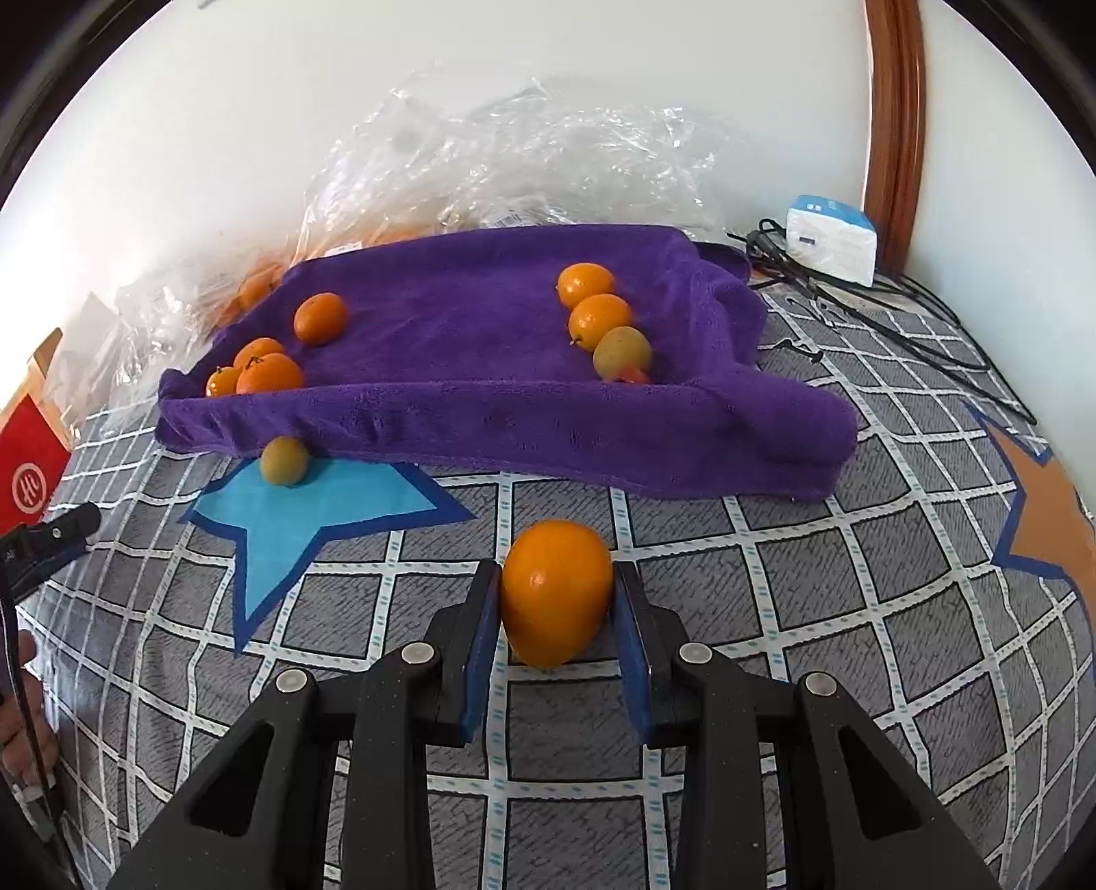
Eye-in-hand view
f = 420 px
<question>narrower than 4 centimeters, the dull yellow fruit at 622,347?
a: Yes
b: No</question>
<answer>a</answer>
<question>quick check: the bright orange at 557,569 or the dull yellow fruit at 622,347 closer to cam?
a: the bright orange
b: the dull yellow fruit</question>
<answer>a</answer>
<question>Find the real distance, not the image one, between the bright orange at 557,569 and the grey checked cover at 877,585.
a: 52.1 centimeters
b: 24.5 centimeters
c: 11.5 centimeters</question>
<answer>c</answer>
